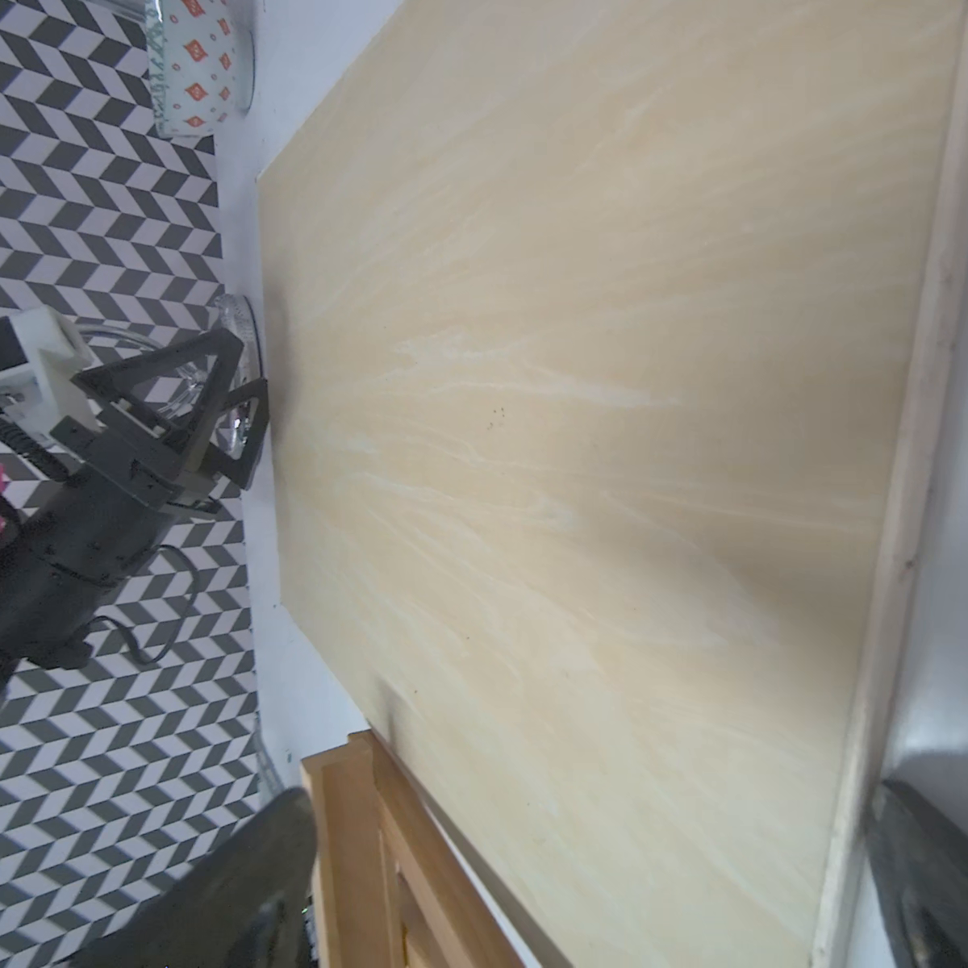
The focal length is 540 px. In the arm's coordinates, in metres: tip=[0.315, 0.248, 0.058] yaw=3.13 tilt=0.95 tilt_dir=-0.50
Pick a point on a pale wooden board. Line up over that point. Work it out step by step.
Pale wooden board: pixel (598, 213)
Where the gripper would land: (693, 730)
Error right in the picture ≈ -0.024 m
Error up in the picture ≈ 0.111 m
Picture right, in the arm's axes = (cos(yaw), sin(yaw)) = (cos(3.13), sin(3.13)) = (-1.000, 0.012)
Picture up, in the arm's axes = (-sin(yaw), cos(yaw)) = (-0.012, -1.000)
Move = error right × picture right + error up × picture up = -0.024 × (-1.000, 0.012) + 0.111 × (-0.012, -1.000) = (0.023, -0.111) m
New position = tip + move = (0.315, 0.248) + (0.023, -0.111) = (0.338, 0.137) m
Distance to move = √(0.023² + (-0.111)²) = 0.113 m
Lined up before the move (within 0.02 m)? 0.113 ≥ 0.02, so no
